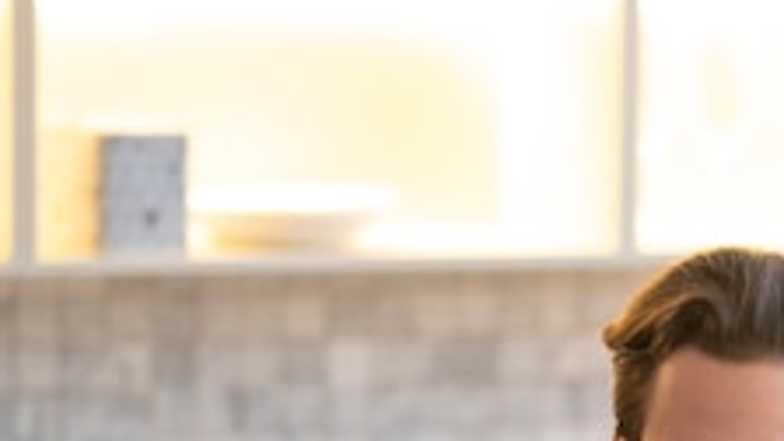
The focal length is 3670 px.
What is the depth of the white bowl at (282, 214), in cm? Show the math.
Opposite edges: (192, 210), (390, 210)
True size: about 21.8 cm
Size in pixels = 390 - 192 = 198 px
Distance from the camera = focal length * true size / size in pixels = 3670 * 21.8 / 198 = 404.1 cm
